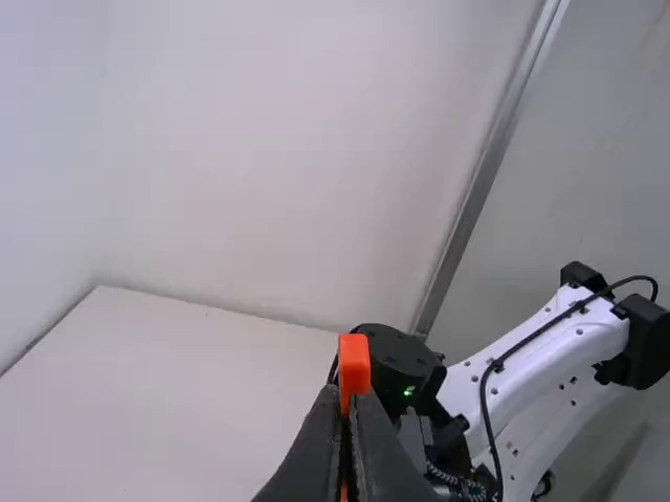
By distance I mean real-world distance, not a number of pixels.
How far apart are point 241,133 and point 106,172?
0.302 meters

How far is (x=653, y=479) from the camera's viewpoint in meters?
1.182

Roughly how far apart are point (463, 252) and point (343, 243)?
278 millimetres

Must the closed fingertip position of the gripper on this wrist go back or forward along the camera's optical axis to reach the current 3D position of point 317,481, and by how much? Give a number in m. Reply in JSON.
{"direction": "back", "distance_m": 0.039}

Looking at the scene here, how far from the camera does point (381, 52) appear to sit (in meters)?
0.792

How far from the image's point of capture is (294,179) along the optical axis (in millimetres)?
889

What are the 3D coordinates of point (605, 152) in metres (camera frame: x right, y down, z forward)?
(0.554, -0.218, 0.857)

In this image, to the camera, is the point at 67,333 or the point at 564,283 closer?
the point at 564,283

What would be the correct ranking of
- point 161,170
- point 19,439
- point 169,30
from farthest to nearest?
point 161,170 > point 169,30 > point 19,439

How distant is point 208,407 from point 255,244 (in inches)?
14.74

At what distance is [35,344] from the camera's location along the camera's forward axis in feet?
2.474

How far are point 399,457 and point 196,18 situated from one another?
2.897 ft

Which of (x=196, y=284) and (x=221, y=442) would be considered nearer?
(x=221, y=442)

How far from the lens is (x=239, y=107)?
821 millimetres

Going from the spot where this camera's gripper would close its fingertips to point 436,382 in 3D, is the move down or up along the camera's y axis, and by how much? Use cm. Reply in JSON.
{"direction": "down", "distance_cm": 6.1}

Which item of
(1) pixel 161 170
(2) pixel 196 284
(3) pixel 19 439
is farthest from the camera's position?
(2) pixel 196 284

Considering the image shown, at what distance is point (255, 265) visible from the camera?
0.971 m

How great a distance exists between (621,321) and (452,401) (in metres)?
0.172

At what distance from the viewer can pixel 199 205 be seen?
0.902 meters

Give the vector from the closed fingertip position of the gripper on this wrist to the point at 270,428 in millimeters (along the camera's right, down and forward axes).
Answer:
(-130, 271, 622)

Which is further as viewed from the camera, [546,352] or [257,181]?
[257,181]

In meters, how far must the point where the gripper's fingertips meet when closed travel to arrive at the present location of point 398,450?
0.033

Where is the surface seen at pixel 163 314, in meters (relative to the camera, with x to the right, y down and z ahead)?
(-0.410, 0.135, 0.926)

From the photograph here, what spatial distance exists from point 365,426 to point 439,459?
11.66 inches

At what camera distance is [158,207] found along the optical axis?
2.950 feet

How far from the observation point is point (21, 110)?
1.965ft

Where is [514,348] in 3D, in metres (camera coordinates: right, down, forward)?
(0.157, 0.086, 0.374)
